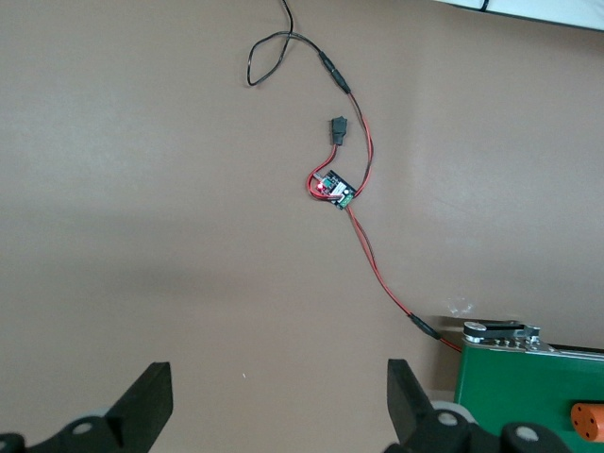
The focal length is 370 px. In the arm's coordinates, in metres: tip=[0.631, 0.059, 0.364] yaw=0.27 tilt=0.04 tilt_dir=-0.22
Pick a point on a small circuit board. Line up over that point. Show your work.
Small circuit board: pixel (334, 186)
Where the gripper would land: (290, 246)
Gap right in the image ≈ 0.065 m
Gap up in the image ≈ 0.087 m
Image right, in the arm's axes = (cos(yaw), sin(yaw)) = (cos(0.27), sin(0.27)) = (0.964, 0.267)
Image up, in the arm's axes = (-sin(yaw), cos(yaw)) = (-0.267, 0.964)
Move = gap right × image right + gap up × image up = 0.065 × (0.964, 0.267) + 0.087 × (-0.267, 0.964) = (0.039, 0.101) m
Target = tip + move = (0.631, 0.059) + (0.039, 0.101) = (0.670, 0.160) m
Length of the move = √(0.039² + 0.101²) = 0.108 m
Already lined up (within 0.02 m)? 0.108 ≥ 0.02, so no
